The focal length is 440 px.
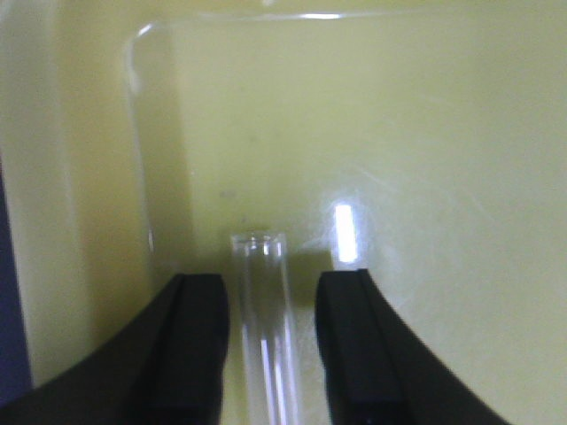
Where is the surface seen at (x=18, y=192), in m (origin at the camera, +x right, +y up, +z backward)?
(-0.059, 0.000, -0.100)

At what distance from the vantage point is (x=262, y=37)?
13.5 cm

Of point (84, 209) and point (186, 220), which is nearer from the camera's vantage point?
point (84, 209)

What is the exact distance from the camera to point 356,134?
141 mm

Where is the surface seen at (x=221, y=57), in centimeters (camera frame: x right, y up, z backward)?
(-1.6, 4.2, -13.4)

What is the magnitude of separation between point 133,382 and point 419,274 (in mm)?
106

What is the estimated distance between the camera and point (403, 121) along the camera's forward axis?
0.468 feet

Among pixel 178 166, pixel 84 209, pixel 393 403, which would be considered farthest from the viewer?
pixel 178 166

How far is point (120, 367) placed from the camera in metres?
0.07

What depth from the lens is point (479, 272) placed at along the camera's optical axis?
0.14m

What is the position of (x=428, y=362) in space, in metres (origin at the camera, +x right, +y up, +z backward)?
(0.026, -0.029, -0.076)

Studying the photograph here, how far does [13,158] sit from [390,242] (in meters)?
0.11

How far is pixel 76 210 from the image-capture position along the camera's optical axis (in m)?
0.11

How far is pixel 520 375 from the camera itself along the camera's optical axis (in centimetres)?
14.8

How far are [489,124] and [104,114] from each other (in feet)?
0.39

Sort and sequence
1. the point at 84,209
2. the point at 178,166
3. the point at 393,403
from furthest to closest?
1. the point at 178,166
2. the point at 84,209
3. the point at 393,403

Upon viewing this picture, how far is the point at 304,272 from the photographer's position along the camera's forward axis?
0.14 metres

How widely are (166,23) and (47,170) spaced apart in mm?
56

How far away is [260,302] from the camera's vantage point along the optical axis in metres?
0.13

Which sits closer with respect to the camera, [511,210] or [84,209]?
[84,209]

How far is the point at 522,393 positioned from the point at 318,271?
0.08 m

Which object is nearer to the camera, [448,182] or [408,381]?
[408,381]
